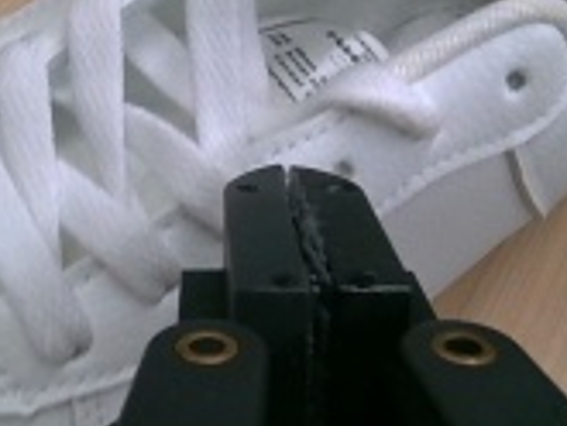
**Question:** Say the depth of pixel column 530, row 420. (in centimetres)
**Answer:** Pixel column 530, row 420 sits about 6.4 cm away.

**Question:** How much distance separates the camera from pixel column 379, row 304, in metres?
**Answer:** Looks like 0.082 m.

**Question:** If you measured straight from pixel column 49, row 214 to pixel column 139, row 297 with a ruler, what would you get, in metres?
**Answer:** approx 0.022 m

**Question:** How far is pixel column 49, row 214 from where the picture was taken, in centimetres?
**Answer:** The camera is 12.8 cm from pixel column 49, row 214.

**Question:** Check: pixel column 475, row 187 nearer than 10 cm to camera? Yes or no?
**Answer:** No

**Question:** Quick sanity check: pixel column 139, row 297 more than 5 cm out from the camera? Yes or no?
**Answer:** Yes

